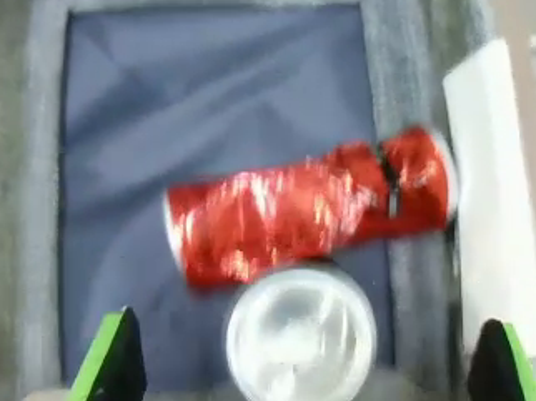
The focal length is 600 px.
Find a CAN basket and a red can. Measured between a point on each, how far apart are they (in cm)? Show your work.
CAN basket: pixel (0, 113), depth ≈ 27.0 cm
Red can: pixel (308, 212), depth ≈ 25.3 cm
Difference in the image plane ≈ 15.2 cm
Depth difference = 27.0 − 25.3 = 1.7 cm
Distance = √(difference in the image plane² + depth difference²) = √(15.2² + 1.7²) = 15.3 cm
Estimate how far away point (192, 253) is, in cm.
25.0
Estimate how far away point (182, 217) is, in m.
0.252
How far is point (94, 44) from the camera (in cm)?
32.7
